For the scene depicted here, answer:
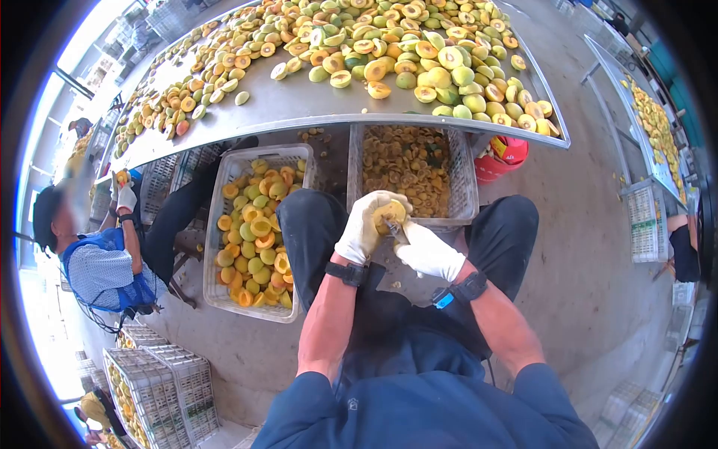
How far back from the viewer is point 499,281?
37.8cm

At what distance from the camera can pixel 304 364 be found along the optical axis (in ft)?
1.030

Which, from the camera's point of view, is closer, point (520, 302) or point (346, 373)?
point (346, 373)

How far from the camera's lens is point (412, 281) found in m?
0.823

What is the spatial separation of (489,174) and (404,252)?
0.558 metres

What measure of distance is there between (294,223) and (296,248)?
0.045m

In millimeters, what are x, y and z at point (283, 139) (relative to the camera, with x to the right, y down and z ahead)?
(-391, -431, 964)

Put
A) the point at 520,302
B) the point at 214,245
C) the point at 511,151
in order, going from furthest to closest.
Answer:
the point at 520,302 > the point at 214,245 > the point at 511,151

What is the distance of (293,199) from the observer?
1.296 feet

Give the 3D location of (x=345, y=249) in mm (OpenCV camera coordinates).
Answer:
(-35, 29, 378)

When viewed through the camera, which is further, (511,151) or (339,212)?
(511,151)

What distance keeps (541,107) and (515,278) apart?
1.602ft

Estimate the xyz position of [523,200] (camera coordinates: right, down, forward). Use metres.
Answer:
(0.312, -0.062, 0.378)

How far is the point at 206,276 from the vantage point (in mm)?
605

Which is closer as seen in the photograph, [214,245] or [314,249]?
[314,249]

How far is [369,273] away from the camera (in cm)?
42.3

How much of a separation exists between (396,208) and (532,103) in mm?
503

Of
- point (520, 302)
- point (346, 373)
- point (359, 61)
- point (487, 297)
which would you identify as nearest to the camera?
point (487, 297)

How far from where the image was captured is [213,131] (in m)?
0.547

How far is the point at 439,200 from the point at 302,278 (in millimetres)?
575

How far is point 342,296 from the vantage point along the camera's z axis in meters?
0.375

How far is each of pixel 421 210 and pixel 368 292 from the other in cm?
44.2

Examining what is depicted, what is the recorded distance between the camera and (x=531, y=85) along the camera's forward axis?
1.545ft
